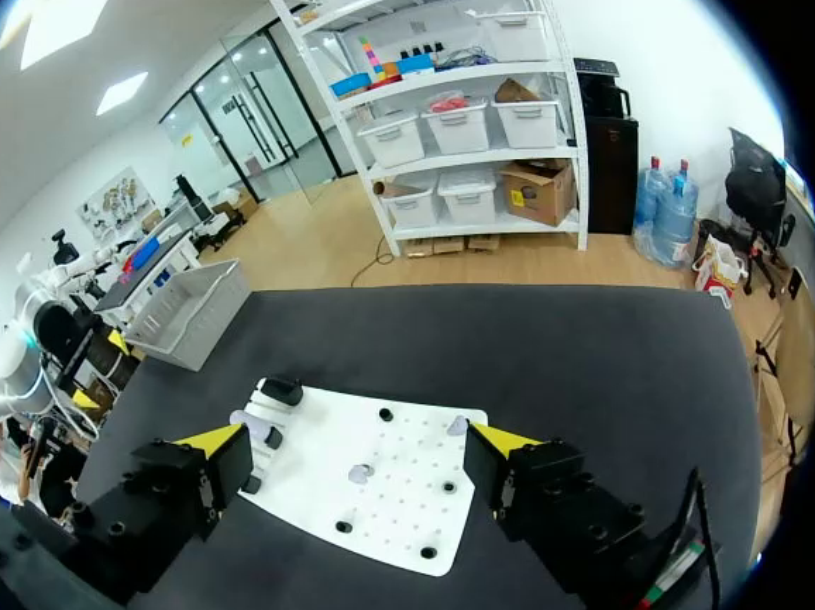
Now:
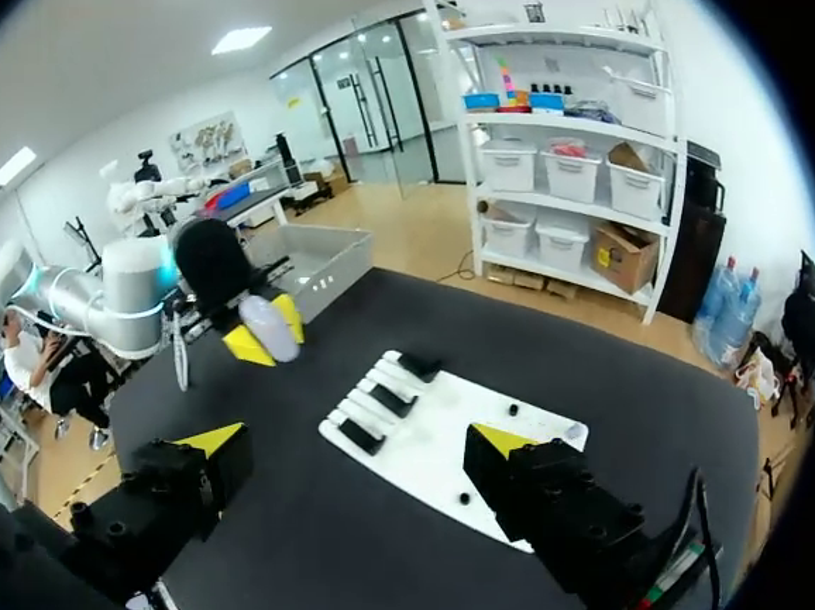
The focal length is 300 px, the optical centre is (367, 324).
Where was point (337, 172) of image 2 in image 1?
[244, 196]
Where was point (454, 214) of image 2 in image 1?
[363, 203]
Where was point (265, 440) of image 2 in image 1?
hidden
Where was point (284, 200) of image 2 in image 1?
[198, 240]
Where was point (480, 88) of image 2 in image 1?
[349, 72]
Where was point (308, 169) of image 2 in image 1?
[215, 202]
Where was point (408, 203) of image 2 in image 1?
[317, 206]
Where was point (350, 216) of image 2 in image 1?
[265, 235]
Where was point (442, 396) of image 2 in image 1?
[310, 414]
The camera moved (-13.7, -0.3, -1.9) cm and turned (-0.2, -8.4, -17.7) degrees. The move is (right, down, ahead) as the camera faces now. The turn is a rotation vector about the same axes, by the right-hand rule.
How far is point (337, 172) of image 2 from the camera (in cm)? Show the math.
Same point in image 1: (244, 196)
Lens distortion: too large to triangulate
Depth ≈ 396.8 cm
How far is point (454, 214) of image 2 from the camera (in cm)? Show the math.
Same point in image 1: (363, 203)
Lens distortion: too large to triangulate
Depth ≈ 254.8 cm
